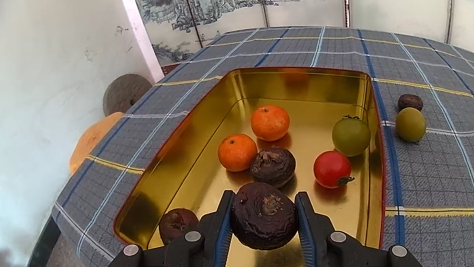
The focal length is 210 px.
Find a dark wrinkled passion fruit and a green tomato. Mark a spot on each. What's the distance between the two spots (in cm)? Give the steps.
Dark wrinkled passion fruit: pixel (263, 215), depth ~ 9.8 cm
Green tomato: pixel (351, 132), depth ~ 17.3 cm
Difference in the image plane ~ 8.9 cm
Depth difference = 17.3 - 9.8 = 7.5 cm
Total distance = sqrt(difference in the image plane**2 + depth difference**2) = sqrt(8.9**2 + 7.5**2) = 11.6 cm
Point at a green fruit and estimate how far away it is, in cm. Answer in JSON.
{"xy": [410, 124], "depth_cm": 17.2}
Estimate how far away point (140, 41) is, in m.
1.34
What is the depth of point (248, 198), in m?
0.10
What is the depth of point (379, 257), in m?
0.06
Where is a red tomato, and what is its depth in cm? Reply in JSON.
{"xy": [332, 169], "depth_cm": 15.6}
